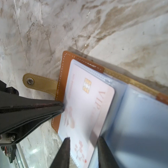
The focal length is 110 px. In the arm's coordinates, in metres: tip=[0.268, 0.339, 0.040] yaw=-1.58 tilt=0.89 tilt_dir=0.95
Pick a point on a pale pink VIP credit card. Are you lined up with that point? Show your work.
Pale pink VIP credit card: at (87, 108)
Where the gripper would land, going straight down: (89, 139)
Error right in the picture ≈ -0.002 m
Error up in the picture ≈ 0.025 m
Picture right, in the arm's axes = (cos(yaw), sin(yaw)) = (cos(-1.58), sin(-1.58)) = (-0.009, -1.000)
Picture up, in the arm's axes = (-sin(yaw), cos(yaw)) = (1.000, -0.009)
Move = error right × picture right + error up × picture up = -0.002 × (-0.009, -1.000) + 0.025 × (1.000, -0.009) = (0.025, 0.002) m
Target = tip + move = (0.268, 0.339) + (0.025, 0.002) = (0.293, 0.341) m
Length of the move = √(0.025² + 0.002²) = 0.025 m
Lined up (within 0.02 m)? 0.025 ≥ 0.02, so no
